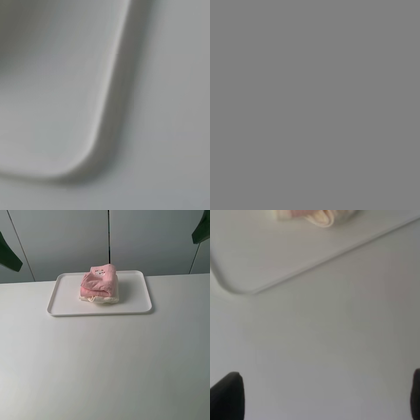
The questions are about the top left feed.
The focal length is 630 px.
range to the spot at 172,30 (cm) = 45.9
the tray seen at 114,41–the spot at 115,78 distance (cm) = 3.0
range to the spot at 87,83 (cm) = 45.6
distance the spot at 172,30 to the spot at 85,184 (cm) = 12.7
the tray seen at 114,41 depth from viewpoint (cm) = 46.3
range to the spot at 85,184 (cm) = 42.8
